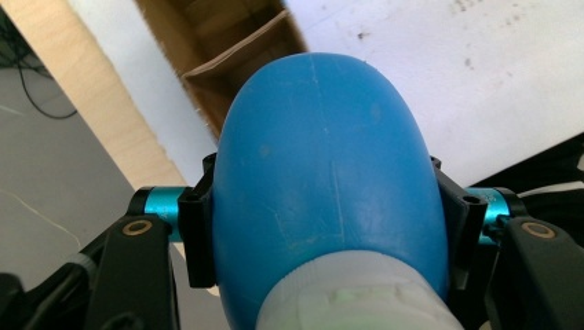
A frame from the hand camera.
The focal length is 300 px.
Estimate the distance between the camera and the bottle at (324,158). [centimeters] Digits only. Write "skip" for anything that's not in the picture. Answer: 7.0
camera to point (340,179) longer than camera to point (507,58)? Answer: No.
